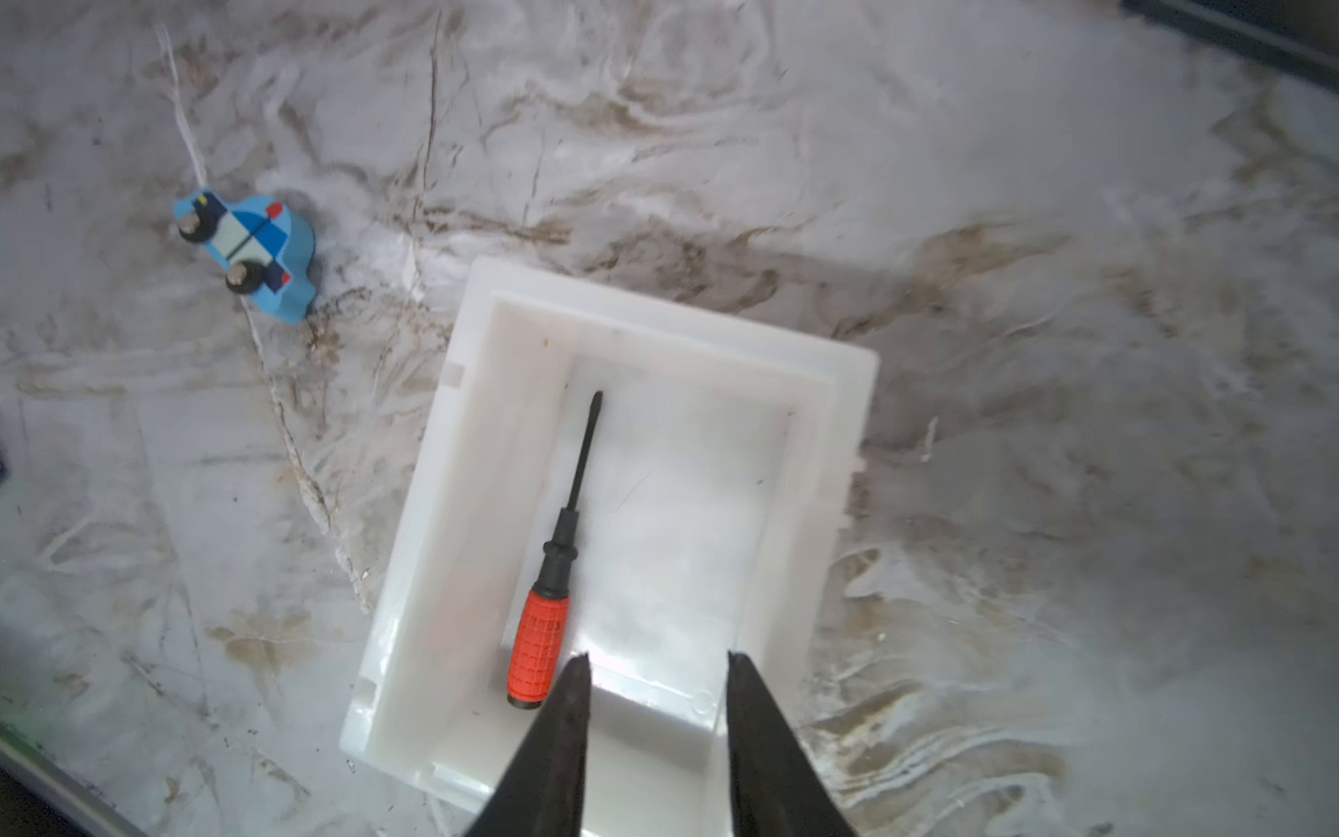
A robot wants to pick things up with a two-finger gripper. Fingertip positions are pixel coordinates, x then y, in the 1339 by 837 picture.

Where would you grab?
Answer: [[216, 294], [326, 188]]

